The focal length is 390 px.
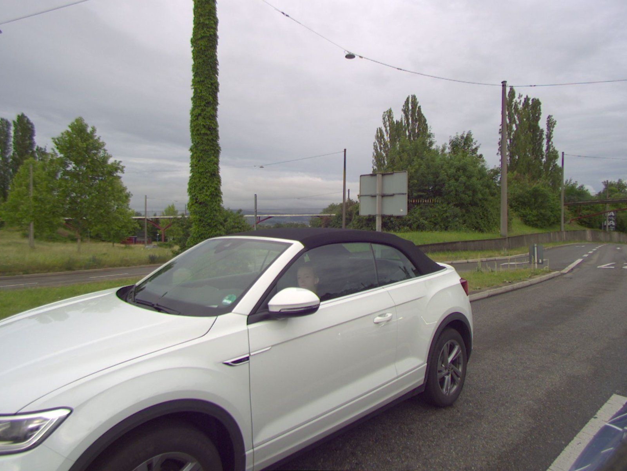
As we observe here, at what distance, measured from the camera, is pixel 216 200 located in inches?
583

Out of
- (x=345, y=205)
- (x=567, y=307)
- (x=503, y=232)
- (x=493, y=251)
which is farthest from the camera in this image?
(x=345, y=205)

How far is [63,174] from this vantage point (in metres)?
29.8

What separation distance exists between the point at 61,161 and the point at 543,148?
267ft

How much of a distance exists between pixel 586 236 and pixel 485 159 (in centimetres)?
3810

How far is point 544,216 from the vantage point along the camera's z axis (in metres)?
46.3

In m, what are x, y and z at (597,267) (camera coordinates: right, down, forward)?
(12.73, 1.36, 17.74)

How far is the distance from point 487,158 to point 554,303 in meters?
30.8

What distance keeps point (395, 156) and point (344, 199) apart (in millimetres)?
6956

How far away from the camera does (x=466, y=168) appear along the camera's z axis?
3309cm

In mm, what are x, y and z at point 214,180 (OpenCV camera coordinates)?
(-3621, -1940, 14200)

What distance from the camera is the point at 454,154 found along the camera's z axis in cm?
3507

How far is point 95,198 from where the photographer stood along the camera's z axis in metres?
31.6

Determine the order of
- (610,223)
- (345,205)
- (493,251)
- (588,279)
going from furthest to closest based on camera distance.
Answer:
(610,223), (345,205), (493,251), (588,279)

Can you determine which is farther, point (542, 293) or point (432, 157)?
point (432, 157)

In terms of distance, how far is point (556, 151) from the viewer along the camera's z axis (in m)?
65.3

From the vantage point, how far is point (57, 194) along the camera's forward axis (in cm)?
2778

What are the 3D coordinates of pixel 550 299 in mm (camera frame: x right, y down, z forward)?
(5412, 1399, 9021)

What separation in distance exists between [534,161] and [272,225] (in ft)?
278

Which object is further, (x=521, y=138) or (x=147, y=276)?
(x=521, y=138)

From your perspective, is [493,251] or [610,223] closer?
[493,251]

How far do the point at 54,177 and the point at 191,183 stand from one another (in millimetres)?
19752

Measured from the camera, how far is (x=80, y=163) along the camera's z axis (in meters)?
28.6
